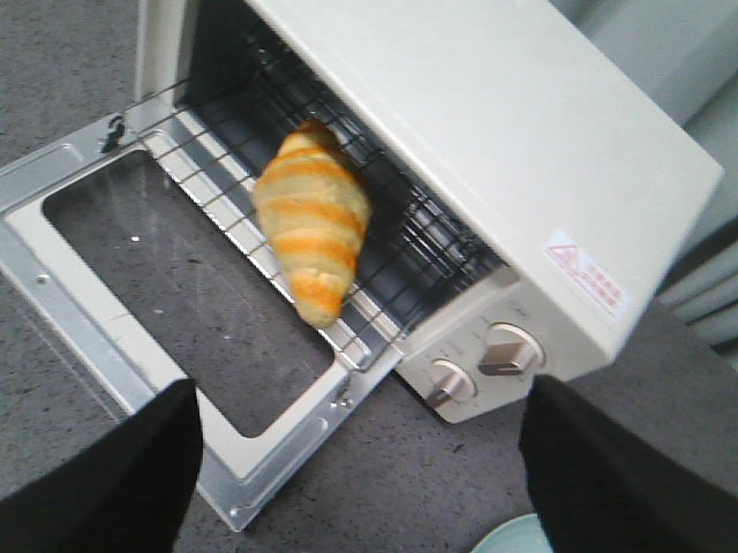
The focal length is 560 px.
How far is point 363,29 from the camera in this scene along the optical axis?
12.82 inches

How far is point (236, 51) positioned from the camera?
448mm

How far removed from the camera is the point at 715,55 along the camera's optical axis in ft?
1.531

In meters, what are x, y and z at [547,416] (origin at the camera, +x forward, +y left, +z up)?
(0.104, -0.032, -0.028)

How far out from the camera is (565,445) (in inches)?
3.80

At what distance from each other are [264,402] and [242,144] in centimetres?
20.3

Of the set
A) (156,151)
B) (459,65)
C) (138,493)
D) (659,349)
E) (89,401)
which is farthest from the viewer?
(659,349)

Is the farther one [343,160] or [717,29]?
[717,29]

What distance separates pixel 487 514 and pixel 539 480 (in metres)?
0.375

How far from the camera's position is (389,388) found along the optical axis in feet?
1.518

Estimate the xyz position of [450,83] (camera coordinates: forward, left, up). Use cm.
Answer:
(33.4, -4.5, 10.7)

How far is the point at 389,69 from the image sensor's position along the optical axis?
0.319 meters

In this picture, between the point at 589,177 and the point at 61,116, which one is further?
the point at 61,116

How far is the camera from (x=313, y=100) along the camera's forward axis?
1.645 ft

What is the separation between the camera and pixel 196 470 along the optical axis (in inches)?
4.31

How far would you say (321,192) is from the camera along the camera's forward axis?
0.363 meters

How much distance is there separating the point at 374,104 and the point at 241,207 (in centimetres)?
17.0

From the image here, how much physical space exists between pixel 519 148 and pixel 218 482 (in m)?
0.270

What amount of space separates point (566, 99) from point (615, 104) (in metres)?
0.044

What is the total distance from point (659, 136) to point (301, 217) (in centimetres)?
25.4

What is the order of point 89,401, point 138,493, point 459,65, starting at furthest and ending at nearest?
point 89,401 → point 459,65 → point 138,493

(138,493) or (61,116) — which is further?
(61,116)

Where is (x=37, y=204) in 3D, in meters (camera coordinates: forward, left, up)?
(0.380, 0.224, 0.040)
